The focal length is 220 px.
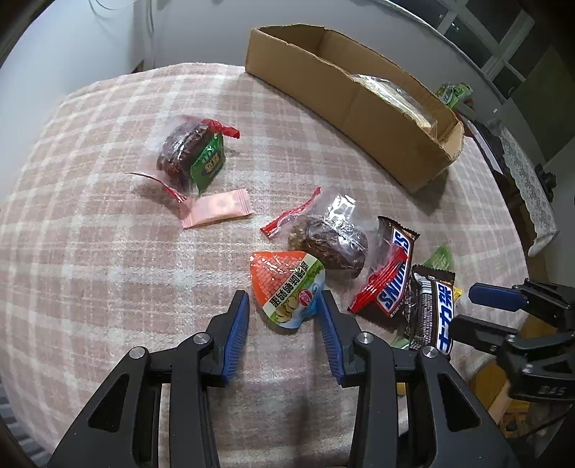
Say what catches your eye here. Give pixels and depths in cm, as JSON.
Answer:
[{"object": "checked desk", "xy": [108, 288], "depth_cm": 10.6}, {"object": "triangular snack pack", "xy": [288, 288], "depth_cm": 11.2}]

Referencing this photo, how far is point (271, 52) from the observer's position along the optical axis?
0.562 ft

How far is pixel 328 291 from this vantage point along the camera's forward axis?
118 mm

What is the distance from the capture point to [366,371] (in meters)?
0.062

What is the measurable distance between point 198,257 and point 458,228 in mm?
268

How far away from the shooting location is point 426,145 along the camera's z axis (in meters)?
0.146

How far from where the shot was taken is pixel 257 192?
157mm

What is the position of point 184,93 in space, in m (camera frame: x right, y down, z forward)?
(-0.107, -0.157, 0.183)

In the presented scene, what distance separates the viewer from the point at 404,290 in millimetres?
129

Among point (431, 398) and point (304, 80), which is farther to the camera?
point (304, 80)

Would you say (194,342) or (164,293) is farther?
(164,293)

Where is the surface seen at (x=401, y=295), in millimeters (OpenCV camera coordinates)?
(78, 37, 128)

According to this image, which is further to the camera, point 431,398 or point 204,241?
point 204,241

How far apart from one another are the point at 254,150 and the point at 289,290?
0.389 feet

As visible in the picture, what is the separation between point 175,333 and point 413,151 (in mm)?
227

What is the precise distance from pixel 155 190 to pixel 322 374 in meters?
0.168

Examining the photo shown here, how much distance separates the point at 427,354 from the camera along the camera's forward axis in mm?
62

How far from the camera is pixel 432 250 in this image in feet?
0.576
